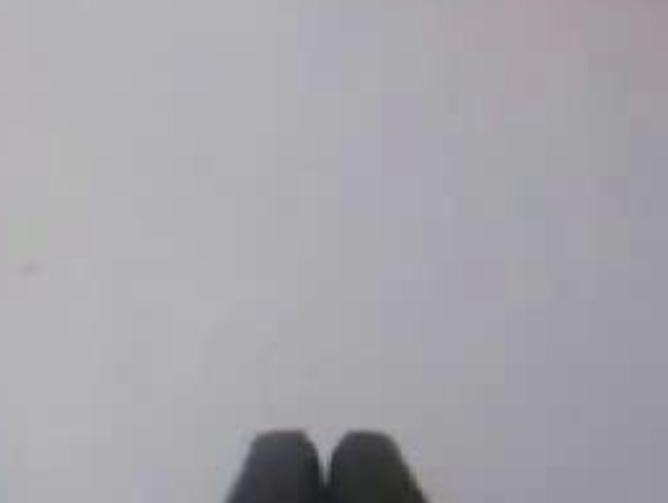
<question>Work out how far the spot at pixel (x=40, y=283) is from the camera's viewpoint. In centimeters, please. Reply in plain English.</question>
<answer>Along the camera's viewing axis, the spot at pixel (x=40, y=283) is 39.7 centimeters out.</answer>
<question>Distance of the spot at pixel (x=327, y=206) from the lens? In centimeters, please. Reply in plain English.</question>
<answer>Relative to the camera, the spot at pixel (x=327, y=206) sits at a depth of 38.4 centimeters.</answer>
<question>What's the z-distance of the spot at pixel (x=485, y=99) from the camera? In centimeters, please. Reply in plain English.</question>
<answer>Relative to the camera, the spot at pixel (x=485, y=99) sits at a depth of 38.7 centimeters.</answer>
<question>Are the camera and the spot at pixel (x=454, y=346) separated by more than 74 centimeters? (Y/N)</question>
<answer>N</answer>
